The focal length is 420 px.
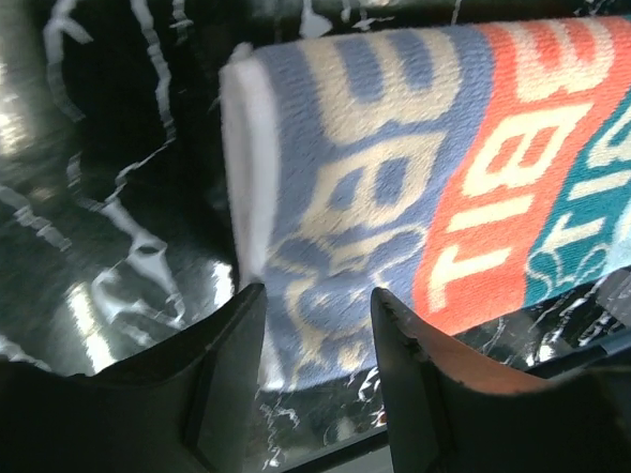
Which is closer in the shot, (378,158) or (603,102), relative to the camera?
(378,158)

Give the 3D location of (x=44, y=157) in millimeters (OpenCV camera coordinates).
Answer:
(-67, -20, 104)

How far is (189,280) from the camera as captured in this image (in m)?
0.15

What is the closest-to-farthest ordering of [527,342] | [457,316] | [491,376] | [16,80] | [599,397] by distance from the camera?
[599,397]
[491,376]
[16,80]
[457,316]
[527,342]

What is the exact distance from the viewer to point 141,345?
0.16 metres

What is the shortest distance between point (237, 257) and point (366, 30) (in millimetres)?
82

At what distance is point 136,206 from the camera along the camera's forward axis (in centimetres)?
12.2

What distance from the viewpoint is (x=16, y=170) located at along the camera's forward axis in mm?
103

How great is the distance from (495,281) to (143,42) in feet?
0.54

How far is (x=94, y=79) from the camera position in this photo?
0.322 ft

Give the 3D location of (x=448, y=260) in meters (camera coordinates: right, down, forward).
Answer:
(0.053, 0.010, 0.164)

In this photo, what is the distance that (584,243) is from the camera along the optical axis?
0.20 m

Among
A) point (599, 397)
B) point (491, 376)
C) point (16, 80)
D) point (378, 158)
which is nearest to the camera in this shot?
point (599, 397)

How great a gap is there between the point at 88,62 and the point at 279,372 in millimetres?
119

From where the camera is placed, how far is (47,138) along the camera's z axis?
0.334ft

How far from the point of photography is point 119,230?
124 mm

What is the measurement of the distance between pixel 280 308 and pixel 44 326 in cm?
7.6

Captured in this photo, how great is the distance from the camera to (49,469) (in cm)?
4.1

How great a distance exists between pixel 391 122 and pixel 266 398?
0.16m

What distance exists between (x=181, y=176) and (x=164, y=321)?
6.1 centimetres

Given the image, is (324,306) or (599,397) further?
(324,306)

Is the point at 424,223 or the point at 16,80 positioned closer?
the point at 16,80

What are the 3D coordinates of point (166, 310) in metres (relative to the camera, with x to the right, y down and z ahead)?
(-0.054, 0.027, 0.151)
